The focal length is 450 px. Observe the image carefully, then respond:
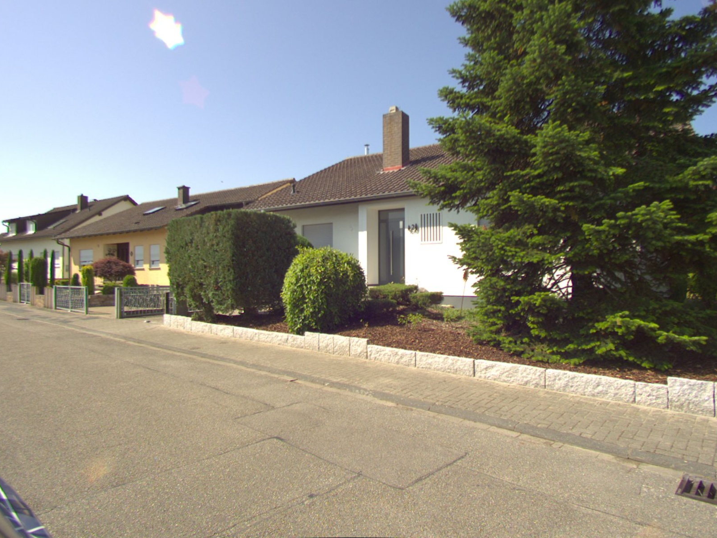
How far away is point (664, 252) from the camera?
24.7 ft

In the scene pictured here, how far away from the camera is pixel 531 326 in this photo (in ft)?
23.5

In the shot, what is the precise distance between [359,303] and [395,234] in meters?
4.78

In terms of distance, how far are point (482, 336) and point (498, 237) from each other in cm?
194

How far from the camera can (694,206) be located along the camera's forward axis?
609 centimetres

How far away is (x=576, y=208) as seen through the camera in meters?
6.06

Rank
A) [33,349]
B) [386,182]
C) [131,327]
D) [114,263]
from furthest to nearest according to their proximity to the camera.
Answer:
[114,263] → [386,182] → [131,327] → [33,349]

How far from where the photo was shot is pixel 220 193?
97.2 feet

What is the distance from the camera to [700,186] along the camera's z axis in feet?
20.1

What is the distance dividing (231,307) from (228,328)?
540 millimetres

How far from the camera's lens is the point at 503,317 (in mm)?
7002

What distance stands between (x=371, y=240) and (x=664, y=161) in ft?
29.6

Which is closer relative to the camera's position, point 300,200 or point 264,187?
point 300,200

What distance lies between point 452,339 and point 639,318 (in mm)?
2982

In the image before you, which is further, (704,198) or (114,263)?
(114,263)

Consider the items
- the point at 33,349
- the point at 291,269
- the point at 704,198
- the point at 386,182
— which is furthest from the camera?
the point at 386,182

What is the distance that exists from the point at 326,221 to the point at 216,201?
1332 centimetres

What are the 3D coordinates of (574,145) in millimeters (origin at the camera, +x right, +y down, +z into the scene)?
(2706, -1502, 5635)

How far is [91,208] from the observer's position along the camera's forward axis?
1707 inches

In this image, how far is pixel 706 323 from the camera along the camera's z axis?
6.21 meters

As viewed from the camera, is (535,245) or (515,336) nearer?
(535,245)

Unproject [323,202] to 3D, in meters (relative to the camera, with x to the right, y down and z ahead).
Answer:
(-1.15, -2.10, 14.54)

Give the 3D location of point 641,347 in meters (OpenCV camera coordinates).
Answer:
(3.74, 1.01, 5.96)
